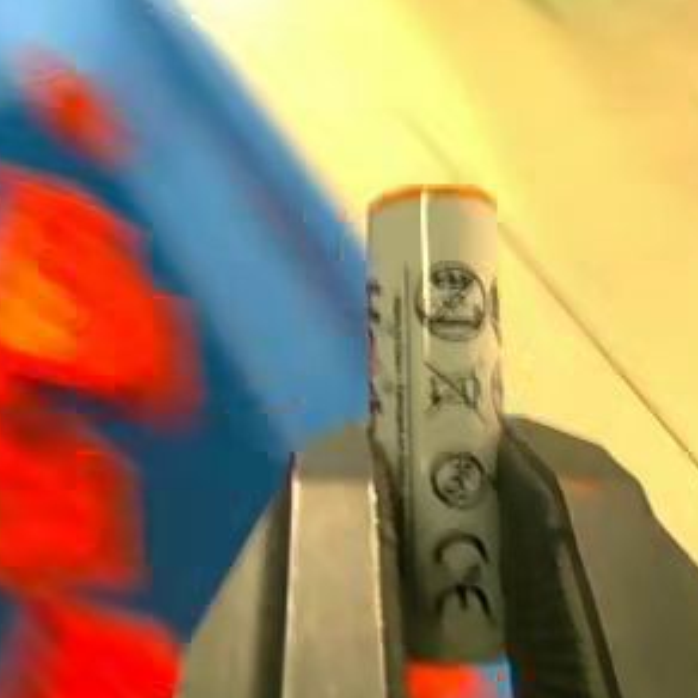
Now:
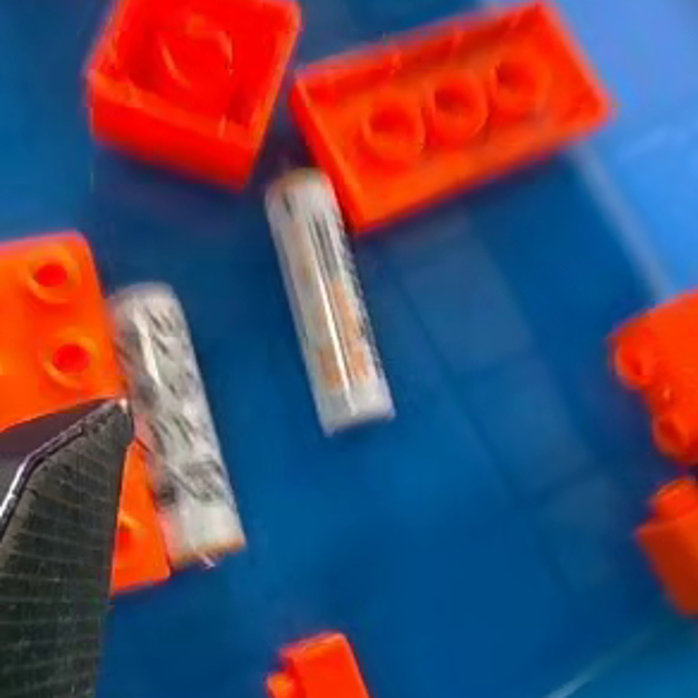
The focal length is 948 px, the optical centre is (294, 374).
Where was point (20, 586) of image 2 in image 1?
on the gripper
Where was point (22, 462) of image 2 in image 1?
on the gripper
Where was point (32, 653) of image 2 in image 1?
on the gripper
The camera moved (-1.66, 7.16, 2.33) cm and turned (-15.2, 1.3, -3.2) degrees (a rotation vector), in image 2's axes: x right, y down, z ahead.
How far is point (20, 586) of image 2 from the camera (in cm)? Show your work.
Same point in image 1: it moves with the camera, so can't triangulate
Estimated depth ≈ 7.1 cm
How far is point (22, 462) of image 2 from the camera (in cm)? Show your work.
Same point in image 1: it moves with the camera, so can't triangulate
Estimated depth ≈ 7.7 cm
